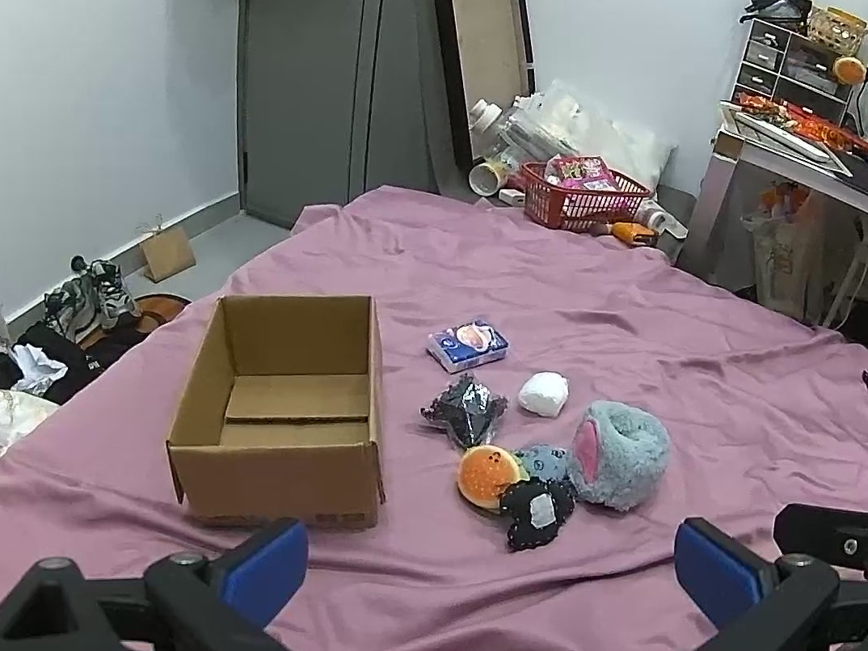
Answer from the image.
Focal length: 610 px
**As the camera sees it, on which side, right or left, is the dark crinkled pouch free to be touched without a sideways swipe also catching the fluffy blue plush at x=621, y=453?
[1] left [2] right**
1

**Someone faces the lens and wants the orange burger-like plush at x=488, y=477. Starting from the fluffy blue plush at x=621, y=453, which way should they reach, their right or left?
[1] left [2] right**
2

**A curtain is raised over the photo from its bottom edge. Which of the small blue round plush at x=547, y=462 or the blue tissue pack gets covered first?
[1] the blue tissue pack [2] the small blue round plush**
2

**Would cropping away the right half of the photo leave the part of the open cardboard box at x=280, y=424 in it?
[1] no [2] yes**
2

